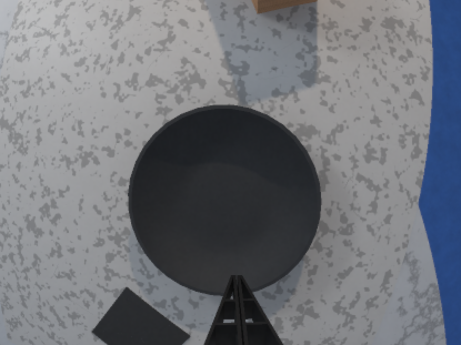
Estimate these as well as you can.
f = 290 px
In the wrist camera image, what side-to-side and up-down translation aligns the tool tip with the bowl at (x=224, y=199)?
5 millimeters left / 18 millimeters up
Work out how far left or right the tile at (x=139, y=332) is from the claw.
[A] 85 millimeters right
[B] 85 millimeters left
B
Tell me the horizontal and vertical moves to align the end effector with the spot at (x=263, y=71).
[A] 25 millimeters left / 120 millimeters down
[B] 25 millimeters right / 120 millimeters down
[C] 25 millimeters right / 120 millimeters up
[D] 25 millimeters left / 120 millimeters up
C
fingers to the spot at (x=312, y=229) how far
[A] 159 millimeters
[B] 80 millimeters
B
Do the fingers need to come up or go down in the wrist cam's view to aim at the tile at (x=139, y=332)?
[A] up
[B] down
B
